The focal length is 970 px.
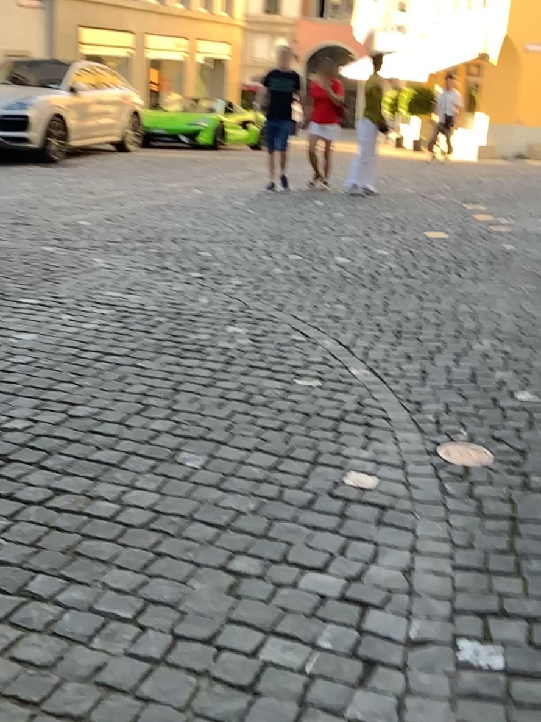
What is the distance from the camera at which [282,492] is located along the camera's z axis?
299 cm

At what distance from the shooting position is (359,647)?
7.37 feet

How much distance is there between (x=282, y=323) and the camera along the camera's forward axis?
490cm

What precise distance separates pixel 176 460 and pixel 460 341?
1.99m

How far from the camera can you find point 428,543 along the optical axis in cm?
273

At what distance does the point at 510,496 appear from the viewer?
302 cm

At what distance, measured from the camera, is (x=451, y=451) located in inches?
130

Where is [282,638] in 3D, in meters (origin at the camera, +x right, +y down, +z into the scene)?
(0.03, 0.63, 2.26)

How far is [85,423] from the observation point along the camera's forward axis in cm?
339

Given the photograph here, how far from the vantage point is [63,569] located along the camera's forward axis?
246 centimetres

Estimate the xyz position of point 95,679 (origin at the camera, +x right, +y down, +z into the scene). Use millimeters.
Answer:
(-357, 648, 2058)

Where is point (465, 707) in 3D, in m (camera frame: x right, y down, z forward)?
(0.40, 0.72, 2.07)

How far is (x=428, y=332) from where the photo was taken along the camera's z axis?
4828mm
